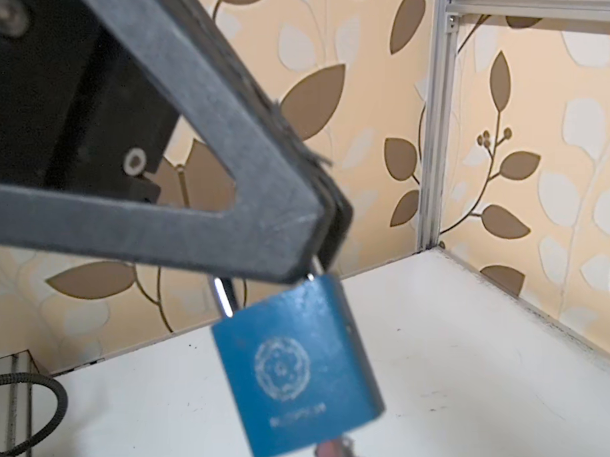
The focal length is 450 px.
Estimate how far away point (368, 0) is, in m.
0.70
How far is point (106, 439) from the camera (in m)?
0.52
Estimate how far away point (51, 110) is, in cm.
8.6
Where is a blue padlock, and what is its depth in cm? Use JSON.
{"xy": [291, 349], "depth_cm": 7.3}
